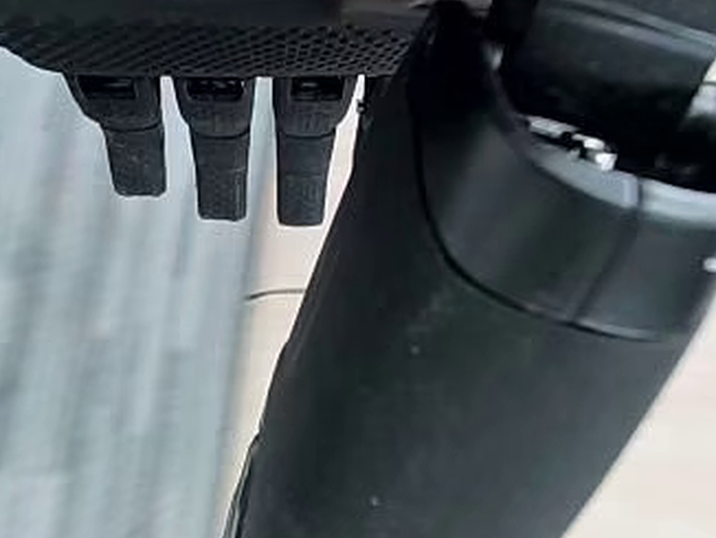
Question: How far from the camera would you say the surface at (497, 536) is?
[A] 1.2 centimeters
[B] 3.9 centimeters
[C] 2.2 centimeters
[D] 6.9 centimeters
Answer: [D]

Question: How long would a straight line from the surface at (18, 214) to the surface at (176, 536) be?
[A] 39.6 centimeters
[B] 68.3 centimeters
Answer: [A]

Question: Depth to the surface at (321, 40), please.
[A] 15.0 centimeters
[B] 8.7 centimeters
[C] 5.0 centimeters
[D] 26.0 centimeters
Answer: [B]

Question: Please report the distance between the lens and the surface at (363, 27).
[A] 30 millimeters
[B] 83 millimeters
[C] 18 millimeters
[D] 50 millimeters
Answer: [B]

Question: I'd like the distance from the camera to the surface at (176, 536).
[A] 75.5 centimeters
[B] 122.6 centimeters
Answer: [A]

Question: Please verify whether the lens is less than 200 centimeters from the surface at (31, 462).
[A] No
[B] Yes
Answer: [B]

